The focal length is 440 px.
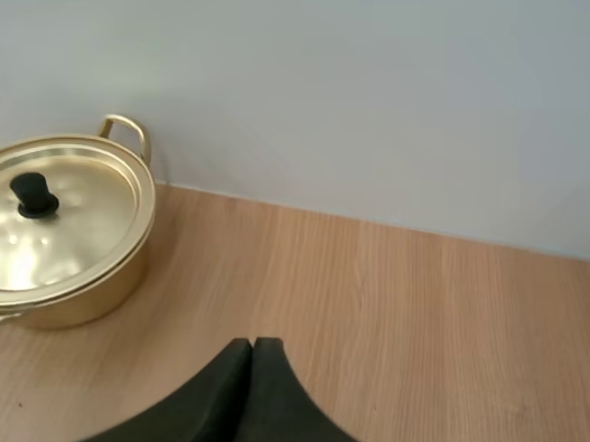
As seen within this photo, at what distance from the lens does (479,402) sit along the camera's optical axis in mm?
325

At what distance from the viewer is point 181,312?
1.194ft

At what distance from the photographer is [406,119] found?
34.5 centimetres

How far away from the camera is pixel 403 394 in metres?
0.327

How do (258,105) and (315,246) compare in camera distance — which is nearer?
(258,105)

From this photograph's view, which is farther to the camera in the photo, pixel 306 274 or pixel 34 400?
pixel 306 274

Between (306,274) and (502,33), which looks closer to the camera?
(502,33)

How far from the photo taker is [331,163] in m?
0.395

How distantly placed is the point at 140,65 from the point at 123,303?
0.197 metres

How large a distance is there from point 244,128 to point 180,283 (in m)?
0.148

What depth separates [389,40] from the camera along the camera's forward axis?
30.1cm

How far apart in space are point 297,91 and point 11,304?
0.251 meters

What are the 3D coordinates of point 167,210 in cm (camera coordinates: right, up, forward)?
(-12.7, 1.0, 43.8)

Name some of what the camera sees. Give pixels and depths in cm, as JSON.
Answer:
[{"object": "pot", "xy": [43, 228], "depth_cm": 32.0}]

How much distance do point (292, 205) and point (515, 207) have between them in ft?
0.694

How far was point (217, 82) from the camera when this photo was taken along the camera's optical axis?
354mm

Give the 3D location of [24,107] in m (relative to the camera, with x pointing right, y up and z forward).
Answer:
(-0.257, 0.107, 0.419)

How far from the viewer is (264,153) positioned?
403 mm
